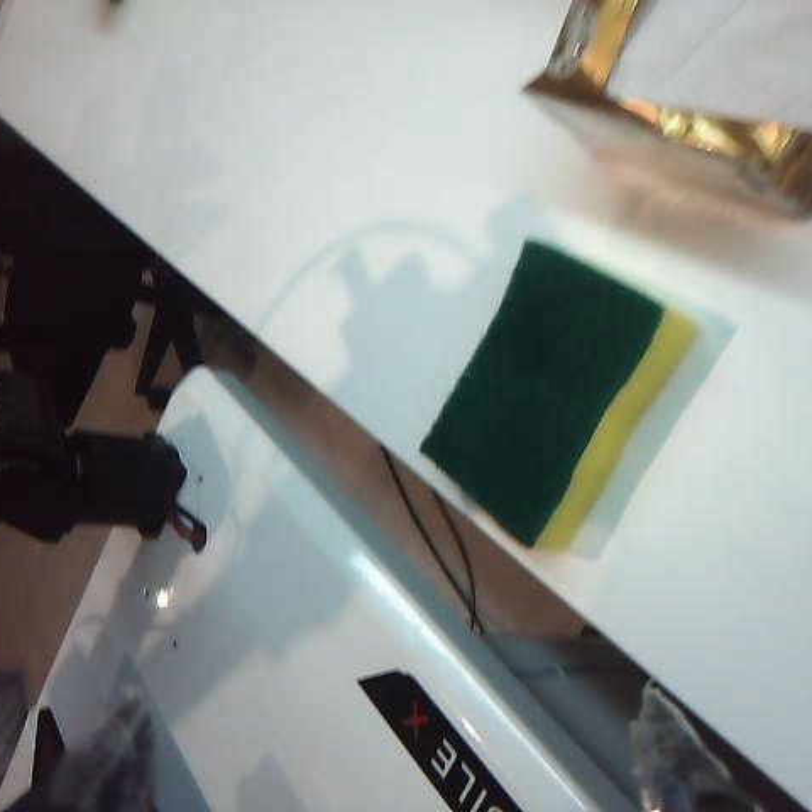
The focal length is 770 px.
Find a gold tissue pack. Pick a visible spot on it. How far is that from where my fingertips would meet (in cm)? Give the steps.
Where the fingertips would meet: at (399, 703), depth ~ 9.6 cm
Gold tissue pack: at (772, 164), depth ~ 22.3 cm
Ahead = object depth - fingertip depth = 22.3 - 9.6 = 12.7 cm
Right of the fingertips ~ 9.5 cm
Down from the fingertips ~ -10.6 cm
Distance = sqrt(ahead**2 + right**2 + down**2) = sqrt(12.7**2 + 9.5**2 + (-10.6)**2) = 19.1 cm
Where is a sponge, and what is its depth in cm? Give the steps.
Location: (576, 354)
Edge pixels: (492, 516), (614, 282)
Span in pixels = sqrt((614 - 492)**2 + (516 - 282)**2) = 264 px
Real span ~ 9.8 cm
Distance from the camera = focal length * real span / span in pixels = 770 * 9.8 / 264 = 28.6 cm
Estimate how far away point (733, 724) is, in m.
0.250
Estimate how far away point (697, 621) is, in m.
0.263
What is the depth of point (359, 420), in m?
0.401
